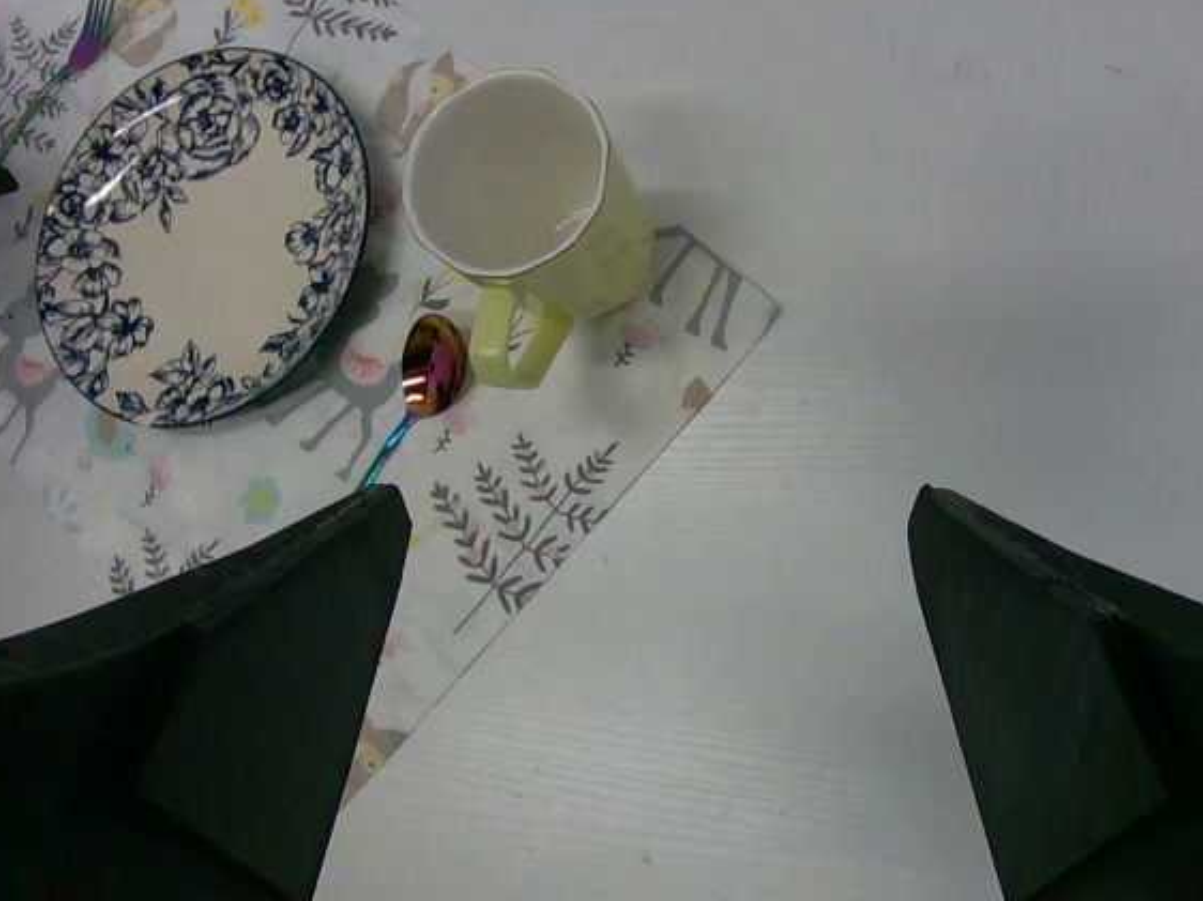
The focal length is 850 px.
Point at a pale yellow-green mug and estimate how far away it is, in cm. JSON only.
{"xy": [519, 193], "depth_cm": 35.7}
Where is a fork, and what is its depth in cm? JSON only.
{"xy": [95, 33], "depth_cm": 52.5}
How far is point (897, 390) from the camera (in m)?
0.37
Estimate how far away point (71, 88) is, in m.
0.52
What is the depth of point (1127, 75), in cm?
37.1
